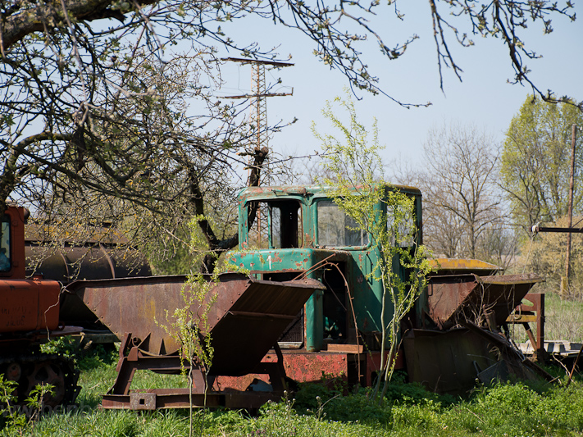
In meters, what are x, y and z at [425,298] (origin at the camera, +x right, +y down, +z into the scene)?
(2.17, 1.29, 20.01)

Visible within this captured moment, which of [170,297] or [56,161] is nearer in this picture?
[56,161]

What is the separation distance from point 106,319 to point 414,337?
5056 mm

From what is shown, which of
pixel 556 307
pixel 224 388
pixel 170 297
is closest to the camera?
pixel 170 297

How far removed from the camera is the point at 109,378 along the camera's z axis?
20.0 metres

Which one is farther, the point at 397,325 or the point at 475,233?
the point at 475,233

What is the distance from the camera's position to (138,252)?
2304 cm

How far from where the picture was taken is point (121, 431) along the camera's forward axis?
1158 centimetres

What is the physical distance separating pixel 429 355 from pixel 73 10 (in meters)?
10.7

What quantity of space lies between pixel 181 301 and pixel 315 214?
14.7 feet

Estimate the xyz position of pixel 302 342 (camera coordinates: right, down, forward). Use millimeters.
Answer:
(152, 1638, 16281)

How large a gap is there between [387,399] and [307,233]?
133 inches

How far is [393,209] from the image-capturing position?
15613 millimetres

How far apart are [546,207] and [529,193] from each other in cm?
209

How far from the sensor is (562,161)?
75502 mm

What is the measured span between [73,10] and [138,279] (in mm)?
5655

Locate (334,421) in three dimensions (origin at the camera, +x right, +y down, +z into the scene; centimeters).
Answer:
(46, 213, 1291)

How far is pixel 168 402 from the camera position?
511 inches

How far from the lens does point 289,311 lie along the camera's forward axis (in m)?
14.2

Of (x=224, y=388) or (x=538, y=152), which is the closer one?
(x=224, y=388)

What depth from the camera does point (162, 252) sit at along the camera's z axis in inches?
937

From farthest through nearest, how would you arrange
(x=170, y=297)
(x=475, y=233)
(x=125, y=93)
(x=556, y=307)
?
(x=475, y=233) → (x=556, y=307) → (x=170, y=297) → (x=125, y=93)

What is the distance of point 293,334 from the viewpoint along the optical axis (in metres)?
16.6
